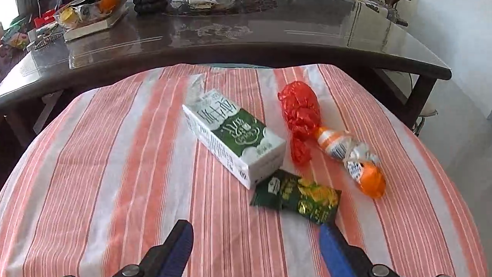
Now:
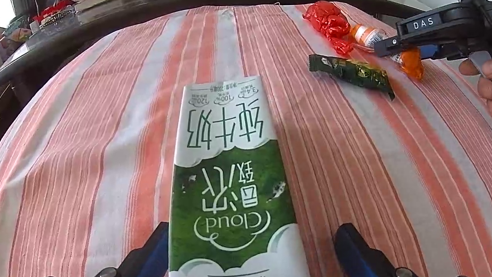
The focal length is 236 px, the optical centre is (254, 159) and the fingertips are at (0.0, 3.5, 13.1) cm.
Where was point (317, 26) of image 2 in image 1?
[285, 117]
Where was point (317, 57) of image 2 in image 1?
[262, 184]
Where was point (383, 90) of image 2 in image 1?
[323, 227]
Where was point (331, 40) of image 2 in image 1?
[293, 142]
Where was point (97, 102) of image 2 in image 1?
[69, 201]
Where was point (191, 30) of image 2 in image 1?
[157, 112]
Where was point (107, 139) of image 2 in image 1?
[80, 253]
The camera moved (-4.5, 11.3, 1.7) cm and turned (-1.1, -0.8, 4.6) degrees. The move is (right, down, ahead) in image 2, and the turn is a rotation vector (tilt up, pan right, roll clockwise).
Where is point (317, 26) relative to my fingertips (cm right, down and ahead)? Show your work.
In image 1: (285, 117)
Lens distortion: too large to triangulate
Depth: about 26.7 cm
Right of the camera: about 8.2 cm
Down from the camera: about -17.5 cm
From the fingertips = (right, down, depth) - fingertips = (8.2, -17.5, 26.7) - (0.0, 3.5, 13.1) = (8.2, -21.0, 13.6) cm
If I closed now, would that point be between the fingertips? no
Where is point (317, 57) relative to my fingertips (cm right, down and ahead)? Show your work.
In image 1: (262, 184)
Lens distortion: too large to triangulate
Depth: about 21.0 cm
Right of the camera: about 6.1 cm
Down from the camera: about -10.0 cm
From the fingertips = (right, down, depth) - fingertips = (6.1, -10.0, 21.0) - (0.0, 3.5, 13.1) = (6.1, -13.5, 7.9) cm
If I closed now, would that point be between the fingertips? no
